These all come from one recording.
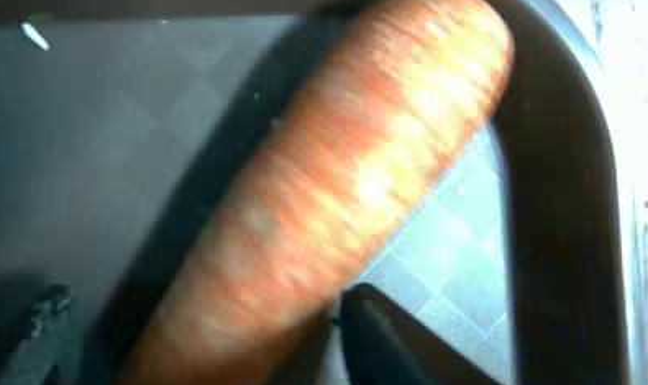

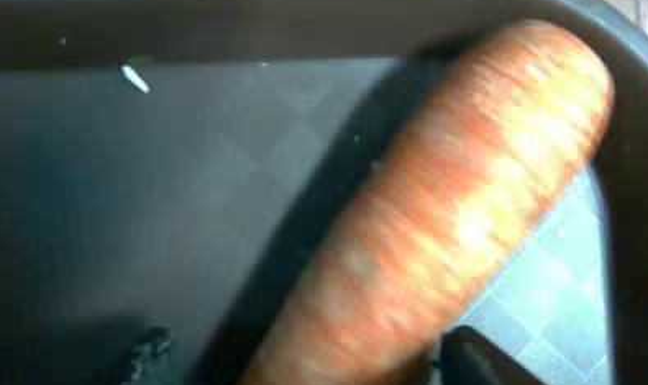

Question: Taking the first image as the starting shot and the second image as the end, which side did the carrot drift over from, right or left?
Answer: left

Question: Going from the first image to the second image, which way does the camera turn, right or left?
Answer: left

